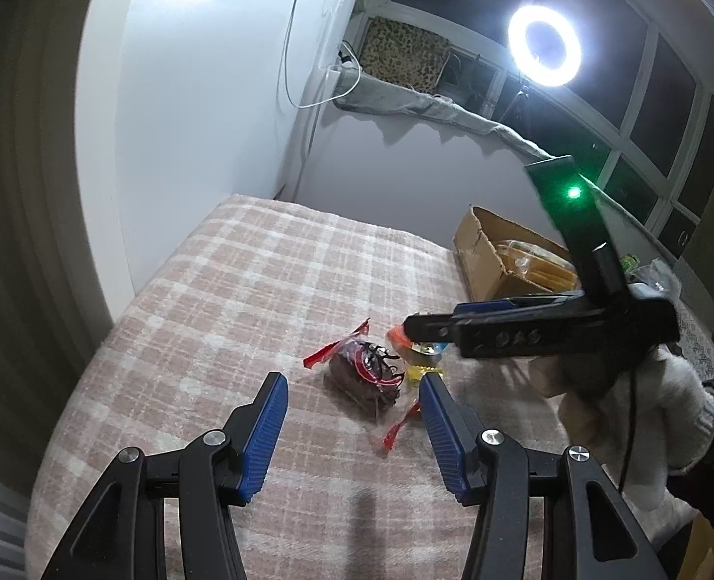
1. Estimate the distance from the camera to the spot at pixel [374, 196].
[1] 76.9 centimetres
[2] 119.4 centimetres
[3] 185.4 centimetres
1
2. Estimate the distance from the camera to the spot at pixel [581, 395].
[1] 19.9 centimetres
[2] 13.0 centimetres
2
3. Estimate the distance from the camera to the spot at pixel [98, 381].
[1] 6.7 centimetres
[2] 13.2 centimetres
2
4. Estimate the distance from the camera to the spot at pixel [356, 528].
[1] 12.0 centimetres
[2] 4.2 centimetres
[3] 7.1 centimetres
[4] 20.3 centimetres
1
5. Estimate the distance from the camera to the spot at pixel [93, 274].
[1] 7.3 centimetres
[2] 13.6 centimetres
2
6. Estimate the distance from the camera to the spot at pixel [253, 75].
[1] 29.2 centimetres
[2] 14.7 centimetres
1
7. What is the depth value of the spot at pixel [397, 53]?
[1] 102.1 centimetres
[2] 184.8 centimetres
1
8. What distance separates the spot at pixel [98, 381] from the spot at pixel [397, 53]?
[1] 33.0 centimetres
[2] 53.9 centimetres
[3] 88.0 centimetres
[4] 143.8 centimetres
4
